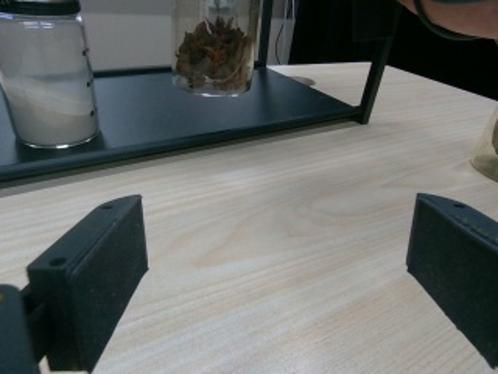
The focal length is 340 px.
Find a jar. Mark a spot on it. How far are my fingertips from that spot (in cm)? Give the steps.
Where the fingertips would meet: pixel (280, 206), depth ≈ 11.2 cm
Jar: pixel (215, 24), depth ≈ 23.8 cm
Forward = object depth - fingertip depth = 23.8 - 11.2 = 12.6 cm
Right of the fingertips ≈ -3.4 cm
Down from the fingertips ≈ -12.2 cm
Distance = √(forward² + right² + down²) = √(12.6² + (-3.4)² + (-12.2)²) = 17.9 cm
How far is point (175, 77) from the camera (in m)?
0.262
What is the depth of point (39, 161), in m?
0.214
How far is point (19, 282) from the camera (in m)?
0.151
